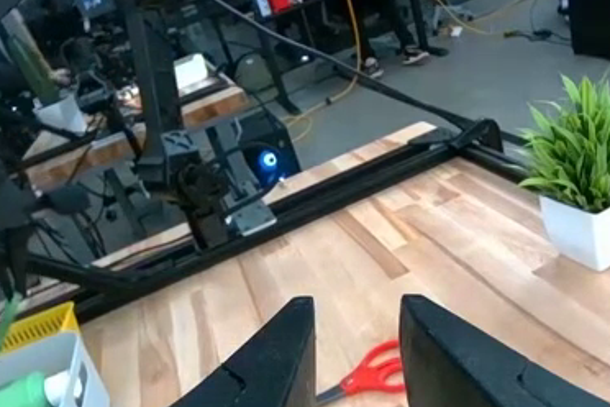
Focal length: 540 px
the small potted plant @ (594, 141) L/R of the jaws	right
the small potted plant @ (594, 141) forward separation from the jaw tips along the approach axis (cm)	33.8
